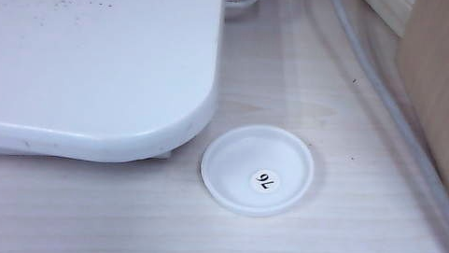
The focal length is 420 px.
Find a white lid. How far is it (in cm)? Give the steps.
Location: (258, 168)
Opposite edges: (200, 169), (315, 169)
Size in the image = 315 − 200 = 115 px
Real size ≈ 7.2 cm
Depth = focal length × real size ÷ size in the image = 420 × 7.2 ÷ 115 = 26.3 cm
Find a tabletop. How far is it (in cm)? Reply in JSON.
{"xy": [79, 33], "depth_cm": 25.7}
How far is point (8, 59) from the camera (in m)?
0.237
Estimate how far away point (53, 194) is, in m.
0.247
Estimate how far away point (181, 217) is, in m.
0.244
